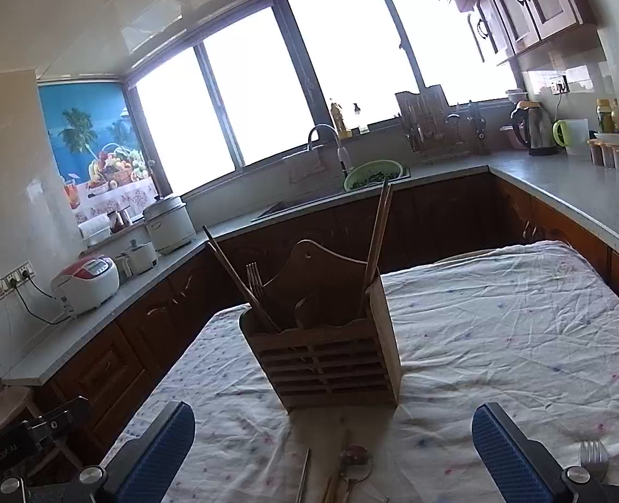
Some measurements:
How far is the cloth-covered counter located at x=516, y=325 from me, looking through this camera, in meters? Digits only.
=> 0.38
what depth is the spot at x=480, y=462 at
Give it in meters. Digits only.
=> 0.22
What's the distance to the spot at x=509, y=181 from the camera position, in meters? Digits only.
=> 1.00
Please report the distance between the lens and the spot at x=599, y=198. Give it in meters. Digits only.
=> 0.55
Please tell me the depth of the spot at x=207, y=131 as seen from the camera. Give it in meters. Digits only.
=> 2.34
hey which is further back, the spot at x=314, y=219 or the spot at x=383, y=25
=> spot at x=383, y=25
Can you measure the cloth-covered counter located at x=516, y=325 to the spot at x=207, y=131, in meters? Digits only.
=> 2.43
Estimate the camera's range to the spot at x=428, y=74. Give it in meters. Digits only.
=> 1.83
